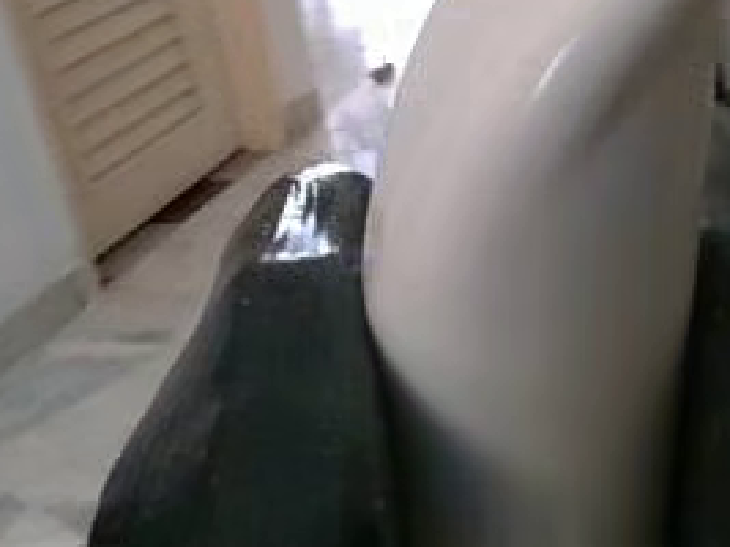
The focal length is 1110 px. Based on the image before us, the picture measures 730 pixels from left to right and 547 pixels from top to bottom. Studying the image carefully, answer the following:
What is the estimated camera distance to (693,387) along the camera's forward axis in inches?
2.65

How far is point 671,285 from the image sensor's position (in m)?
0.063

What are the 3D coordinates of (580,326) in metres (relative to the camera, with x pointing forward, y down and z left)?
(0.062, 0.003, -0.012)

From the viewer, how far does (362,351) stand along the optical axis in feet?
0.217

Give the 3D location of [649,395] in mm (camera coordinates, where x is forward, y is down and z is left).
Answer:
(66, 7, -17)

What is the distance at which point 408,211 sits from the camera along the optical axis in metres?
0.062

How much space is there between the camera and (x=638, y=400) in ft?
0.217

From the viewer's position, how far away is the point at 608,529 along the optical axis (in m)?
0.072

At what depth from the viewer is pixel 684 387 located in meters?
0.069

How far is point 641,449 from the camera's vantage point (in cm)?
6.9

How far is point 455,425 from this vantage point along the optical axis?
0.218 ft

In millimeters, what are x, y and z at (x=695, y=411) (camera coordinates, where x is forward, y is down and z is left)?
(67, 8, -20)
